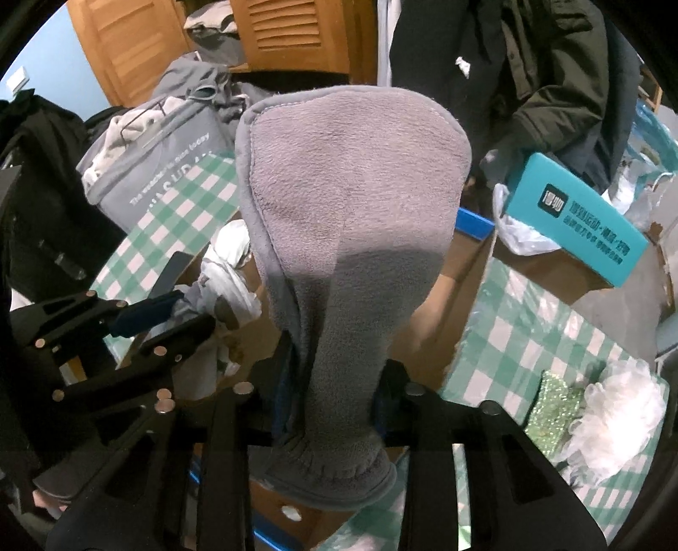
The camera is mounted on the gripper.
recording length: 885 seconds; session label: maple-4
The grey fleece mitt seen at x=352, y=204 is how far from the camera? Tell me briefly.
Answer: That's 8.5 cm.
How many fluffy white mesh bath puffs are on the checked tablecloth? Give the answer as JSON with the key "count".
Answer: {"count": 1}
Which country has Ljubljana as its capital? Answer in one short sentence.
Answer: Ljubljana is the capital of Slovenia.
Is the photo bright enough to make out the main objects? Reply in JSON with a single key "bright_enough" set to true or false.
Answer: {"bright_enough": true}
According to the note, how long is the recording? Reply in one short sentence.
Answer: The recording is 885 seconds long.
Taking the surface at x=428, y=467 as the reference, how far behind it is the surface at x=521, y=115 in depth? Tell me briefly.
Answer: Looks like 24.8 cm.
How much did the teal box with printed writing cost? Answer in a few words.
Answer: Can't tell from the photo.
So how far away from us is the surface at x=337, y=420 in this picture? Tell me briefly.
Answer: Around 9.2 cm.
